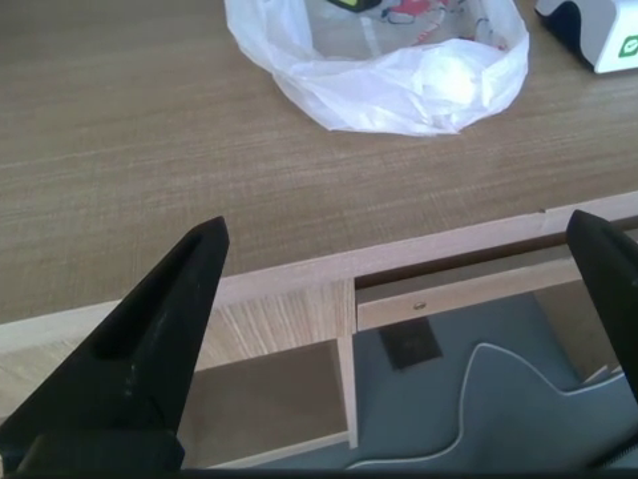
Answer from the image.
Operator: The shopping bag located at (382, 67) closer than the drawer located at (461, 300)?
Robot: yep
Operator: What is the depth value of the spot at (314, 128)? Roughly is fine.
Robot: roughly 33 centimetres
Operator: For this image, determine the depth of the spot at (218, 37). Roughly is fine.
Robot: roughly 41 centimetres
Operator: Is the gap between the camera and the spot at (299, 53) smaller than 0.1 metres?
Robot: nope
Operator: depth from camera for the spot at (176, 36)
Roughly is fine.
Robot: roughly 41 centimetres
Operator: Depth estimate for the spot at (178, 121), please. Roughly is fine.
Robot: roughly 34 centimetres
